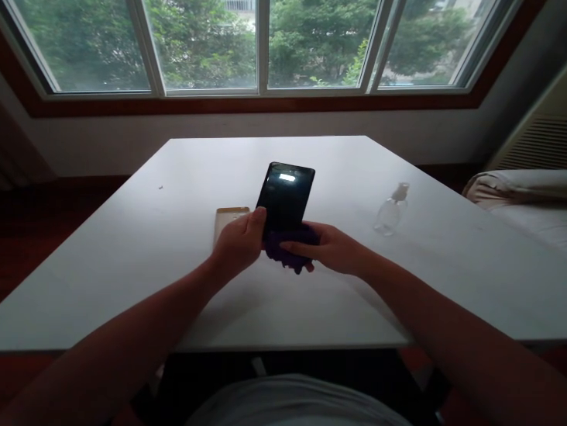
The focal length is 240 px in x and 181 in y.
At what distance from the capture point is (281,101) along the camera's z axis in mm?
1749

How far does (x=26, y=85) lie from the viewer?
1214mm

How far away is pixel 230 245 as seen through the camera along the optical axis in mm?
330

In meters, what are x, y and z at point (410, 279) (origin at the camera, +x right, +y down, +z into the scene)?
(0.156, 0.108, 0.343)

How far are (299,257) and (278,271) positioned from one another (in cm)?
8.9

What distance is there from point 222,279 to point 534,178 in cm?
166.5

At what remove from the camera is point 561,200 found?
127.3cm

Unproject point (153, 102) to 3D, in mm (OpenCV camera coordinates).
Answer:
(-909, -1022, 1478)

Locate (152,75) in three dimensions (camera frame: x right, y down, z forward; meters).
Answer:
(-0.827, -1.148, 1.300)

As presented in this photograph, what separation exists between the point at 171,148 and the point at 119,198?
19.21 inches

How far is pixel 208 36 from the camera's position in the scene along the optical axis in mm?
5553

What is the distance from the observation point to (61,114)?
144.6 centimetres

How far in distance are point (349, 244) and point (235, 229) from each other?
0.159 m

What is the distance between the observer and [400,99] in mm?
1869

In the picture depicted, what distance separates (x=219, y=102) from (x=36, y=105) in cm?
124.5

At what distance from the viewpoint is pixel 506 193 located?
4.667 ft

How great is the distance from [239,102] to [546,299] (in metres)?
1.900

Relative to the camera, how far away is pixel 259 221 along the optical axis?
0.355m
